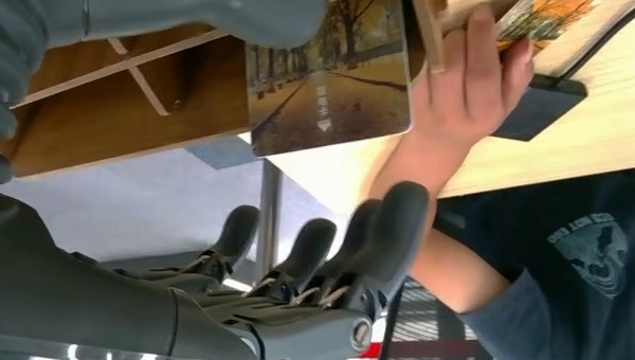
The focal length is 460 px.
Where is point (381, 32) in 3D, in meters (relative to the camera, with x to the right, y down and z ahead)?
(0.018, -0.041, 0.129)

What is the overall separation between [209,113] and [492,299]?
41.0cm

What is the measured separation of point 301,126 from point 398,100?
1.14 inches

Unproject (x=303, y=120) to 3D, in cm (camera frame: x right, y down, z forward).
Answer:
(-0.4, -1.7, 13.5)

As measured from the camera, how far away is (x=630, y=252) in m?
0.531

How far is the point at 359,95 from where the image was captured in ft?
0.425

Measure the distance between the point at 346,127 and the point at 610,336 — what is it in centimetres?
51.6

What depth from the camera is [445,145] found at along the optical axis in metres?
0.307

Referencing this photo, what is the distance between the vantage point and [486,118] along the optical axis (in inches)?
10.53

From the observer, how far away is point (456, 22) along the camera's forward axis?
0.263 meters

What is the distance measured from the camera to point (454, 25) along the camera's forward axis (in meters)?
0.265

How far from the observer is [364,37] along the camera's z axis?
13.1 cm

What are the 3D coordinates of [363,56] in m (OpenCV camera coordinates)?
(0.013, -0.034, 0.130)

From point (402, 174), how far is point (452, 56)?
11.8cm

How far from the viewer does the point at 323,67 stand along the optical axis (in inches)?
5.31

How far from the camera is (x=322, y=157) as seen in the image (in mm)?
385
